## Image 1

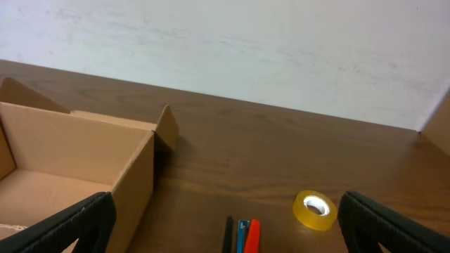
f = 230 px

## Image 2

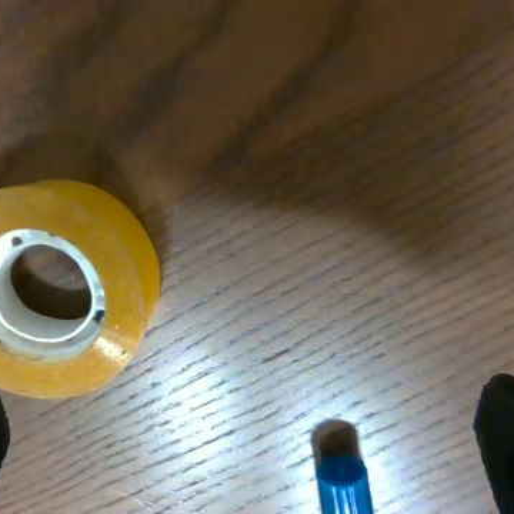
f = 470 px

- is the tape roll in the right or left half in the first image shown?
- Right.
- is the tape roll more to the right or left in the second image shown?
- Left.
